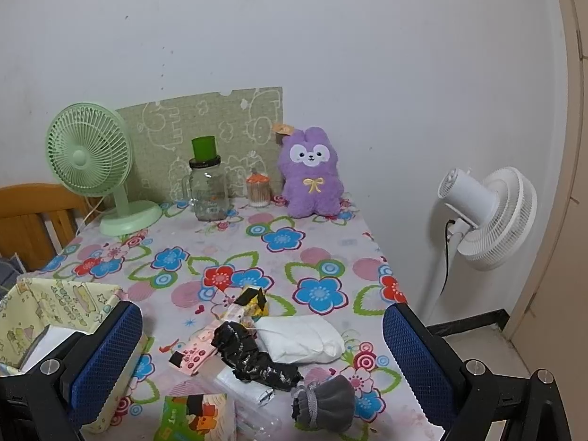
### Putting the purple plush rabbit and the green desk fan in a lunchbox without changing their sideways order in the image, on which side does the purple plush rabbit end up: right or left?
right

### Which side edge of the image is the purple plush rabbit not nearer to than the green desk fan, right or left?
left

